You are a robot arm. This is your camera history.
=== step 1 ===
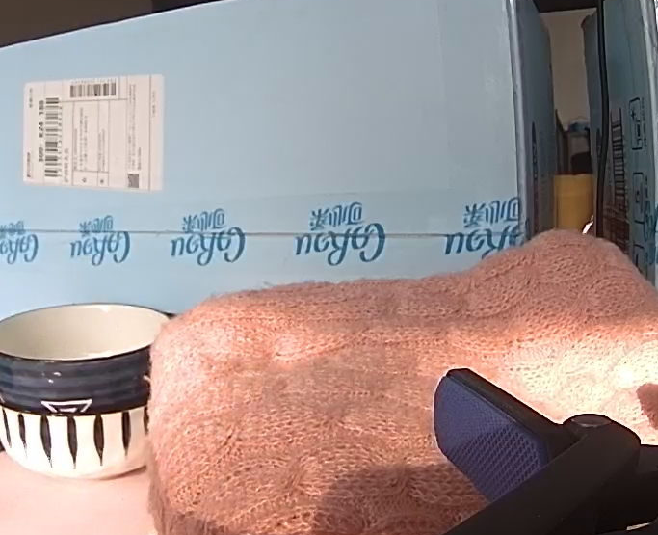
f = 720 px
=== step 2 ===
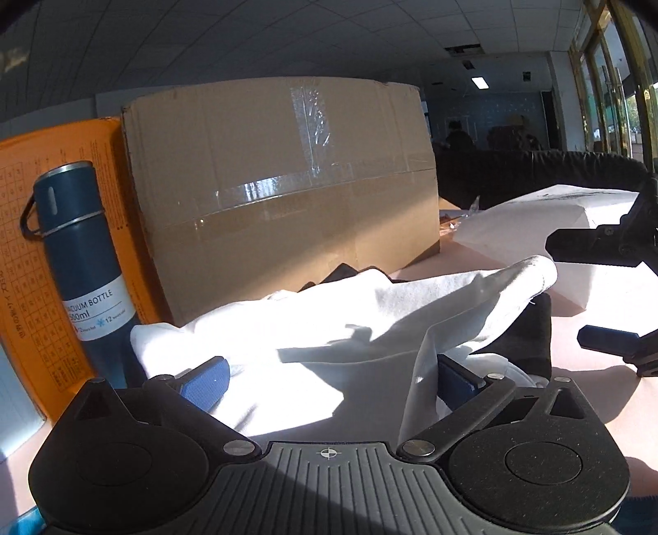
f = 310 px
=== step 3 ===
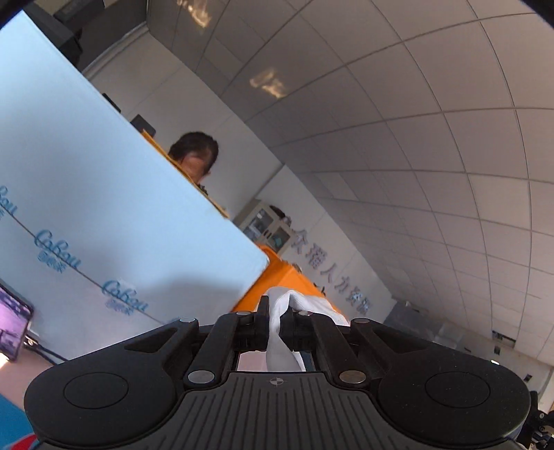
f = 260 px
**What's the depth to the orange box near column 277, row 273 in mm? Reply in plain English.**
I'd estimate 337 mm.

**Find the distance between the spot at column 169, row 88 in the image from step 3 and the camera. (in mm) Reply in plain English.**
Looks like 3240 mm.

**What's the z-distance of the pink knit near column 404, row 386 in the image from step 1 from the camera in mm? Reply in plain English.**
Approximately 230 mm.

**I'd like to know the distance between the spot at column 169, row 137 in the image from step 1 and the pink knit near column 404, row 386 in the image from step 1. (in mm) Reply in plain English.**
~277 mm

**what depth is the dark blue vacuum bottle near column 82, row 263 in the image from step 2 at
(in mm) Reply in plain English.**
Estimated at 205 mm.

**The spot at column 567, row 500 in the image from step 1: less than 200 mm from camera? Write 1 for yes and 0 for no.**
1

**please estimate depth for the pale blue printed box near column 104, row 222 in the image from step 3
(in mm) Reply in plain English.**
The pale blue printed box near column 104, row 222 in the image from step 3 sits about 208 mm away.

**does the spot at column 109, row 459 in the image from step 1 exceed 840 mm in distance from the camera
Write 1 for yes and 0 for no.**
0

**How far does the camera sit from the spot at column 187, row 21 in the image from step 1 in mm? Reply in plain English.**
427 mm or so.

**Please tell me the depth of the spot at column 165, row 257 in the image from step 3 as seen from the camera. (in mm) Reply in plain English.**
It's about 256 mm away.

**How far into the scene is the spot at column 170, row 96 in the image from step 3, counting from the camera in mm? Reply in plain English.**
Its depth is about 3286 mm.

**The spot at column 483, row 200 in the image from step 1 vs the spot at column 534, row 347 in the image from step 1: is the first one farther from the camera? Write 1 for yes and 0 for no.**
1

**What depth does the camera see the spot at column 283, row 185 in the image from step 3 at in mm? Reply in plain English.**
Roughly 4359 mm.

